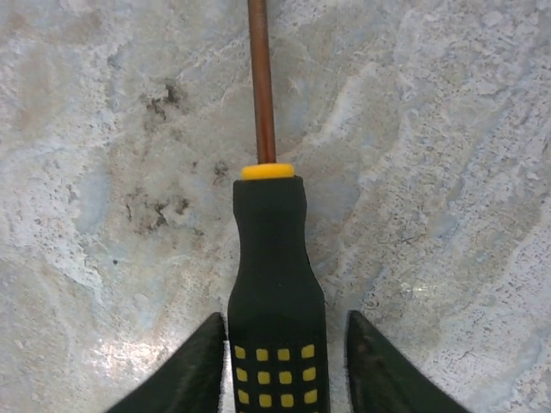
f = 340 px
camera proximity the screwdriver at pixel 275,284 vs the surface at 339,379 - The screwdriver at pixel 275,284.
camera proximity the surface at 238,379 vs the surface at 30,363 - The surface at 238,379.
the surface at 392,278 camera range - 9.8 cm.
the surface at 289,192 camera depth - 8.2 cm.
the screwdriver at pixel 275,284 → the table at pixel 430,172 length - 5.2 cm.
